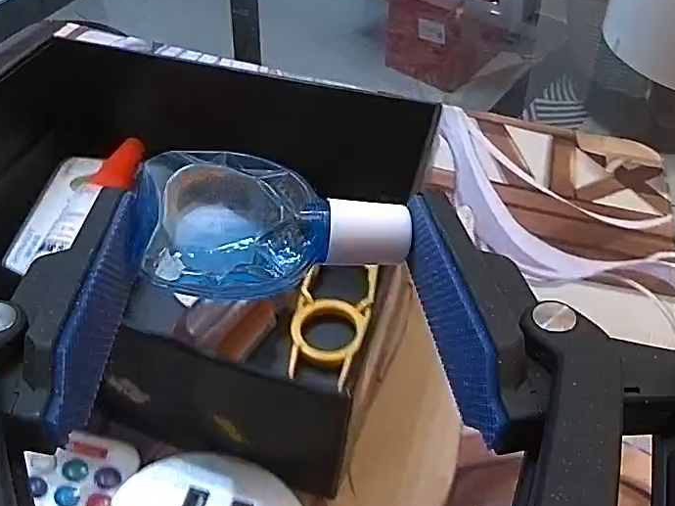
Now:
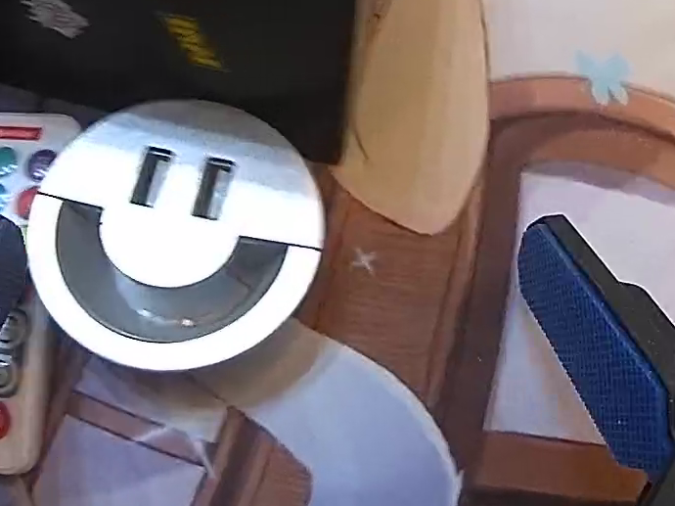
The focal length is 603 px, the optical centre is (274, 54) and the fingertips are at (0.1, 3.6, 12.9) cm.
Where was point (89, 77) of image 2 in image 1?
[143, 414]
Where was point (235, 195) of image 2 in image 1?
out of view
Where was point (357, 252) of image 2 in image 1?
out of view
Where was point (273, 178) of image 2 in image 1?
out of view
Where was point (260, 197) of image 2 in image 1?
out of view
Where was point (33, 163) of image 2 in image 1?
[100, 475]
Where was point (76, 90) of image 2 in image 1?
[132, 419]
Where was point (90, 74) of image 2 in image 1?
[144, 413]
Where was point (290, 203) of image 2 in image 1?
out of view
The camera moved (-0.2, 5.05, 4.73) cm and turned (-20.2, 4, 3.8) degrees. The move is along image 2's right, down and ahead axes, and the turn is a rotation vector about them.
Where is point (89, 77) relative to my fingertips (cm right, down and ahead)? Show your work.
Same point in image 1: (143, 414)
Lens distortion: too large to triangulate
Depth by eye ≈ 13.9 cm
Right of the camera = (x − centre x) × depth / focal length = (89 − 274) × 13.9 / 603 = -4.3 cm
Down from the camera = (y − centre y) × depth / focal length = (77 − 54) × 13.9 / 603 = 0.5 cm
From the fingertips = (right, down, depth) − fingertips = (-4.3, 0.5, 13.9) − (0.1, 3.6, 12.9) = (-4.4, -3.1, 1.0) cm
Between the fingers? no
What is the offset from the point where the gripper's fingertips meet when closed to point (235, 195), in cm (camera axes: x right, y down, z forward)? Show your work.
Same point in image 1: out of view, so can't triangulate
Depth by eye ≈ 11.5 cm
Right of the camera = (x − centre x) × depth / focal length = (235 − 274) × 11.5 / 603 = -0.7 cm
Down from the camera = (y − centre y) × depth / focal length = (195 − 54) × 11.5 / 603 = 2.7 cm
From the fingertips = (right, down, depth) − fingertips = (-0.7, 2.7, 11.5) − (0.1, 3.6, 12.9) = (-0.8, -0.9, -1.4) cm
Between the fingers? maybe
